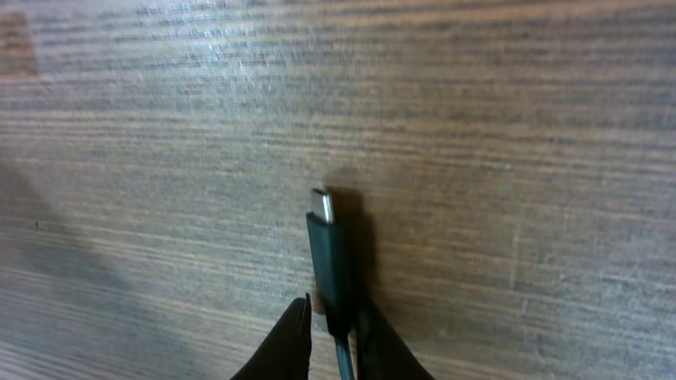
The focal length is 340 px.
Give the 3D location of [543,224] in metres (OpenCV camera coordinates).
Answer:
(0.046, 0.008, 0.075)

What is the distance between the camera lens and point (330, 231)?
84 millimetres

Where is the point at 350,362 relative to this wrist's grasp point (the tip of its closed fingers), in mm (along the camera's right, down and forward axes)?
(5, 16, 5)

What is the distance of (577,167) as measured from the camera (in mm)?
70

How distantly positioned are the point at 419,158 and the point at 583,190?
34mm

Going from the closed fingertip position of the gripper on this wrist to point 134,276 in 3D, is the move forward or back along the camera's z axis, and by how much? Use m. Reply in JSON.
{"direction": "forward", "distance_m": 0.025}

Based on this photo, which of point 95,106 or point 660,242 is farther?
point 95,106

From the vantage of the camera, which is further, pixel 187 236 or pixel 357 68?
pixel 187 236

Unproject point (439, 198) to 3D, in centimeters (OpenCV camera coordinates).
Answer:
(2.4, 0.2, 8.0)

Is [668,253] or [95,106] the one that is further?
[95,106]

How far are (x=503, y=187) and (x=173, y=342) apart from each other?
0.404 ft

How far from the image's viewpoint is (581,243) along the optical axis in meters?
0.074

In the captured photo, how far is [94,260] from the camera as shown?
0.404 feet

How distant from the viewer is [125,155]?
0.103 meters

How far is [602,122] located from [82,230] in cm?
15.3

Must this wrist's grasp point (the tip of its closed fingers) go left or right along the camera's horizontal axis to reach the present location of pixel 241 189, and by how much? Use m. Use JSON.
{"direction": "left", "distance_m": 0.026}

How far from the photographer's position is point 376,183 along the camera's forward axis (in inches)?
3.27

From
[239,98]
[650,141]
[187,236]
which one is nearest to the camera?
[650,141]

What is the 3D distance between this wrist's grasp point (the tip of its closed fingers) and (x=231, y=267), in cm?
3.5

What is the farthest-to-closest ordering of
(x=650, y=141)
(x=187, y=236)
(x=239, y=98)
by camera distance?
(x=187, y=236) > (x=239, y=98) > (x=650, y=141)

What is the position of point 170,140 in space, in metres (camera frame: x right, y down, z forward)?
(-0.046, -0.014, 0.096)

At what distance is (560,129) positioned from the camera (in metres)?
0.068

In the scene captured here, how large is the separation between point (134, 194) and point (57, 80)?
0.131 ft

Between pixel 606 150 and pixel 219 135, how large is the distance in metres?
0.088

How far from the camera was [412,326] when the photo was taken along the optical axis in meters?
0.093

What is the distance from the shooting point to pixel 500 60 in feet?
0.221

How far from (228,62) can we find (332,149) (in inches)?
1.31
